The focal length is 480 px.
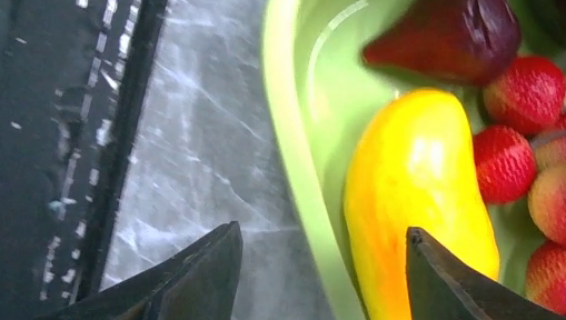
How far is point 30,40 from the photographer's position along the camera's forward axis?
0.193m

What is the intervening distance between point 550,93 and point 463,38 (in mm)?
47

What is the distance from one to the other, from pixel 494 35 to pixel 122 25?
14.5 centimetres

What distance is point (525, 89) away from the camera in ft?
0.631

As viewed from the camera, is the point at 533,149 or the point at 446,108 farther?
the point at 533,149

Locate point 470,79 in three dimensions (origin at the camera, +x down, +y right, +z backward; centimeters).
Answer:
(-3.3, 7.7, -19.1)

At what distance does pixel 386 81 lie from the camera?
0.214 metres

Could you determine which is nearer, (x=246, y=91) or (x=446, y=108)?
(x=446, y=108)

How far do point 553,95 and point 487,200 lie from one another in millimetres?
53

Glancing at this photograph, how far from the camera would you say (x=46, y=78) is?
19.6 cm

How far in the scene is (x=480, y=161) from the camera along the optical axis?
0.204 m

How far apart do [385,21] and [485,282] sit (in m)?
0.146

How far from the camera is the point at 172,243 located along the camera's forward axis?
21.4 centimetres

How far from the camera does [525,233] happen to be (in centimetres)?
22.7

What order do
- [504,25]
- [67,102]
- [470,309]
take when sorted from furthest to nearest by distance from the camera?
[67,102] > [504,25] > [470,309]

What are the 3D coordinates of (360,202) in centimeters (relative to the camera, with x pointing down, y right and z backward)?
(1.7, 3.1, -18.8)

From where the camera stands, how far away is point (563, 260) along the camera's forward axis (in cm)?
20.1
